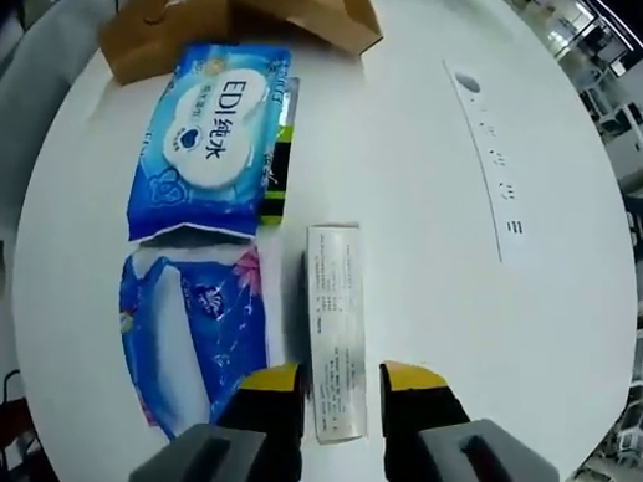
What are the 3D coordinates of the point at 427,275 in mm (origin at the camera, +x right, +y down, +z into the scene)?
(86, 28, 200)

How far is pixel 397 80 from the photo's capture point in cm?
25.0

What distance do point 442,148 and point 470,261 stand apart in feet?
0.383

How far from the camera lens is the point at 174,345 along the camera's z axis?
0.366 ft

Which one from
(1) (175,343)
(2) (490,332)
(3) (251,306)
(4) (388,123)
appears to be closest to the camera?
(1) (175,343)

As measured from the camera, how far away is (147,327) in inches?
4.46

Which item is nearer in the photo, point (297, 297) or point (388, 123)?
point (297, 297)

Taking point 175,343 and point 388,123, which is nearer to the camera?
point 175,343

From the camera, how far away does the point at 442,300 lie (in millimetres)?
196

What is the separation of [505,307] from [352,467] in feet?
0.671

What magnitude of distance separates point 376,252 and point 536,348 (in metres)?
0.221

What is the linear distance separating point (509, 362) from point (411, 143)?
0.241 meters

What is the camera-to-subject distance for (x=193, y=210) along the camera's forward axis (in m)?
0.154

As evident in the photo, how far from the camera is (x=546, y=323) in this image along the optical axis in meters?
0.206

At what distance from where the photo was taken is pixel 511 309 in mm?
203

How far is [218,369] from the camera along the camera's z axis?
0.113m

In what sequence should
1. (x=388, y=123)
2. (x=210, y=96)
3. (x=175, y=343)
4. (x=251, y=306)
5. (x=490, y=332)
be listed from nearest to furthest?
1. (x=175, y=343)
2. (x=251, y=306)
3. (x=210, y=96)
4. (x=490, y=332)
5. (x=388, y=123)

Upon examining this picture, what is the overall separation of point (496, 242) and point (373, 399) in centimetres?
18.7

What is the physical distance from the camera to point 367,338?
18.2cm

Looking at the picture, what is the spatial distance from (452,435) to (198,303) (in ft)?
0.412

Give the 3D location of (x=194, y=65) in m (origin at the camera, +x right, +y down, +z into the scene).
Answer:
(-0.118, -0.159, 0.177)

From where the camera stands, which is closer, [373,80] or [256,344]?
[256,344]

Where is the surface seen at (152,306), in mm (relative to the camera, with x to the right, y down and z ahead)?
(-93, 34, 118)
